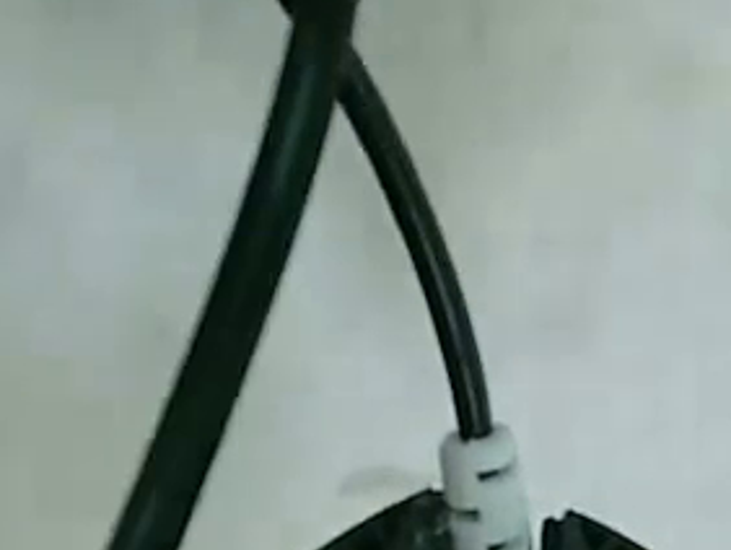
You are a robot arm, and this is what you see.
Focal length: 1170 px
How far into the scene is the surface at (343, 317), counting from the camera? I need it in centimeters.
Roughly 17.4 cm from the viewpoint.
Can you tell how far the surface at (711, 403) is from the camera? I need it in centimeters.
Around 16.9 cm.
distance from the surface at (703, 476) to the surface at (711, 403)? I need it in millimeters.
roughly 12 mm
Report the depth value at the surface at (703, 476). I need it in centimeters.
Somewhere near 17.3 cm.
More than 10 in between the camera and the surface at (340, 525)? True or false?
false
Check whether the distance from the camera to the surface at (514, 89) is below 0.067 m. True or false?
false
